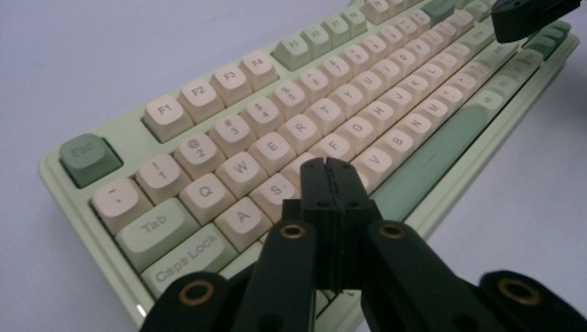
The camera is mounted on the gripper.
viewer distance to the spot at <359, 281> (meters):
0.078
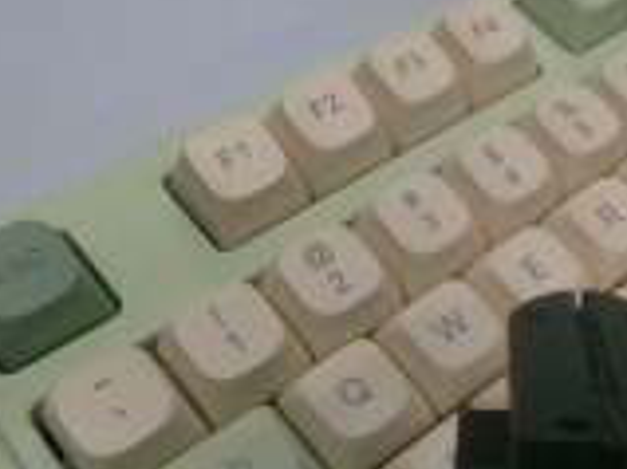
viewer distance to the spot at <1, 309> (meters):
0.136
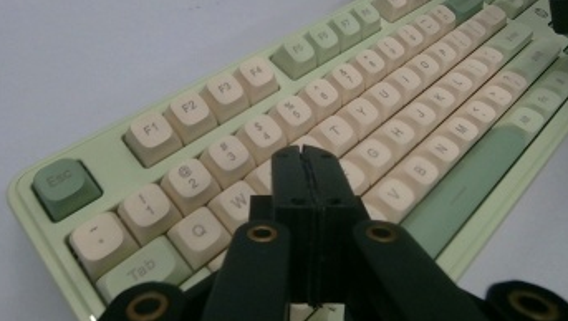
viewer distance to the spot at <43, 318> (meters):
0.133
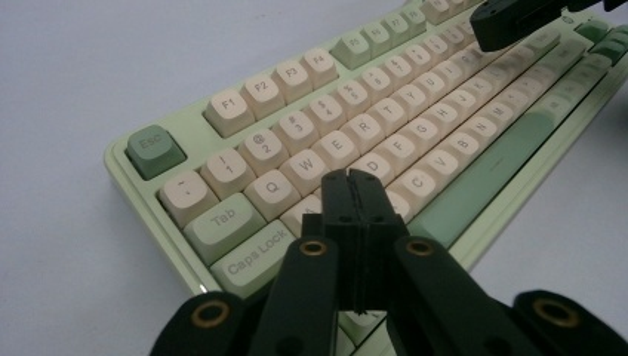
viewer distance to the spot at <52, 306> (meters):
0.130
